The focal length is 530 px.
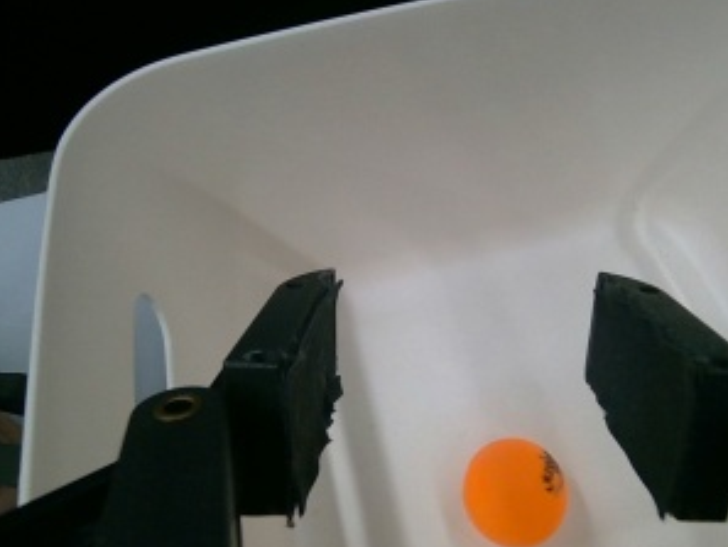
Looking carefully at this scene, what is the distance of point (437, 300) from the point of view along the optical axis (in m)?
0.28

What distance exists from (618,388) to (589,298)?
7.65 inches

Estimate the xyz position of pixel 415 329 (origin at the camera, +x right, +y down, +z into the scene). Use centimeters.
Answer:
(2.6, 2.8, 26.8)

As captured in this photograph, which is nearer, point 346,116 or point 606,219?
point 346,116

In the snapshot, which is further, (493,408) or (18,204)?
(18,204)

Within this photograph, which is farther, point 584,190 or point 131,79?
point 584,190

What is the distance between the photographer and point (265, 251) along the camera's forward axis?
0.792 ft

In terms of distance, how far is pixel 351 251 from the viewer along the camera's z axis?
0.863 feet

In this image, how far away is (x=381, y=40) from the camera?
6.67 inches

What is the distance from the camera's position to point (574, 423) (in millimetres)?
236

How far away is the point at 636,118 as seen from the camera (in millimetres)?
226

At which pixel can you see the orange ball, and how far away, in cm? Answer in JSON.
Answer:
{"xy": [515, 491], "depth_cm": 21.1}

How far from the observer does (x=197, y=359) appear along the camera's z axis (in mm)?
194

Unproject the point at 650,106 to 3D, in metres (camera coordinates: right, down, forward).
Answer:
(0.125, -0.073, 0.220)

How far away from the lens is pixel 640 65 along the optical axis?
199mm

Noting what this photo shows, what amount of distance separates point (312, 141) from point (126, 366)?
0.326 feet

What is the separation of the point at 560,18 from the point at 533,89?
30 millimetres

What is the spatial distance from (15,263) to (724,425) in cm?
34.5
